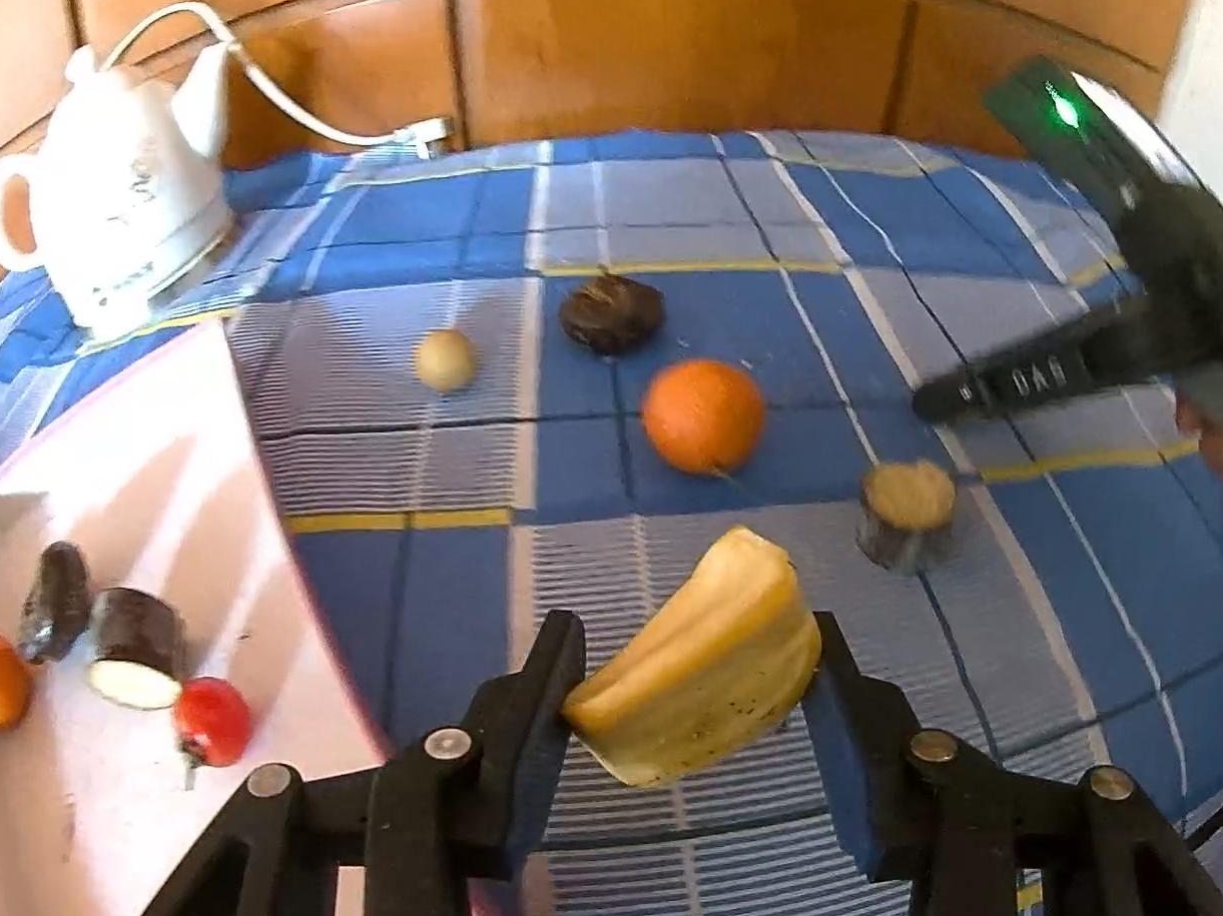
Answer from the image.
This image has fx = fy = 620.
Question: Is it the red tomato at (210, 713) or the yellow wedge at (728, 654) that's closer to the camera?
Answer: The yellow wedge.

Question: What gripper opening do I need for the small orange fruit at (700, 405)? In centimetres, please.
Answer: 4.1 centimetres.

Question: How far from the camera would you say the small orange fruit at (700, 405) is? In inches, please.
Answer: 7.9 inches.

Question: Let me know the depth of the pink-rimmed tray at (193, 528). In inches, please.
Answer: 7.2 inches.

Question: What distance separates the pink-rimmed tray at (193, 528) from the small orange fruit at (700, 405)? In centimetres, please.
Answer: 20.4 centimetres.

